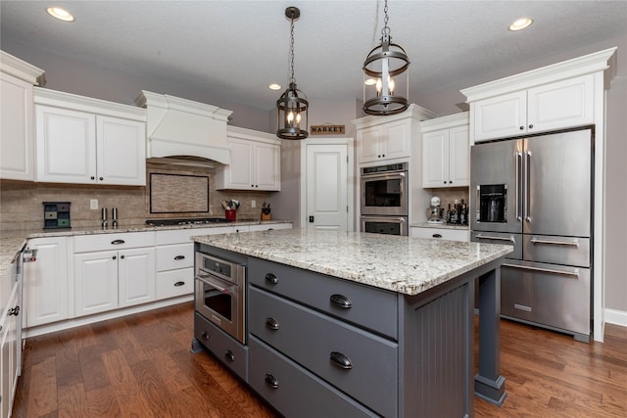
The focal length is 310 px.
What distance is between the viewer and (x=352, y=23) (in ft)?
8.74

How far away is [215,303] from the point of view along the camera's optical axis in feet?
7.03

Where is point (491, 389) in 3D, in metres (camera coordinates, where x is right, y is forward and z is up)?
(1.02, 1.77, -1.03)

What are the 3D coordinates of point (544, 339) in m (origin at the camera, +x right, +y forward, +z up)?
(1.95, 2.61, -1.10)

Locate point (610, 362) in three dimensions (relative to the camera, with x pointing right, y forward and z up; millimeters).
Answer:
(2118, 2203, -1096)

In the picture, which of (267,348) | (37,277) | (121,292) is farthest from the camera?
(121,292)

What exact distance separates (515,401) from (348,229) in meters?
2.87

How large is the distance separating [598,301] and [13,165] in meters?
4.95

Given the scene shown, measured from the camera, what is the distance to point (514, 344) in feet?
8.24

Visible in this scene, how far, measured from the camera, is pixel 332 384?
1.32m

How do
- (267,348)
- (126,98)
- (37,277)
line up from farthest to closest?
(126,98) → (37,277) → (267,348)

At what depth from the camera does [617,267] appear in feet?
9.61

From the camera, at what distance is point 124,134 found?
3361 millimetres

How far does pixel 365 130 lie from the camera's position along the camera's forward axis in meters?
4.23

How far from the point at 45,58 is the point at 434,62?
405 cm

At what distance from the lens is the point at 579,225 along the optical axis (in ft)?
8.40

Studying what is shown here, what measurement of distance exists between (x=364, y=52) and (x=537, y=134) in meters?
1.82

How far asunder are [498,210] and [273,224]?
2829 mm

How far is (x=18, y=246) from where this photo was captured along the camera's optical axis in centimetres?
205

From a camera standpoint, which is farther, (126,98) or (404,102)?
(126,98)

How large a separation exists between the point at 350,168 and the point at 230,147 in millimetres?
1711

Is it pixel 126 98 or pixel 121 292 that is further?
pixel 126 98

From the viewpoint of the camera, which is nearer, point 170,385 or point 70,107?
point 170,385
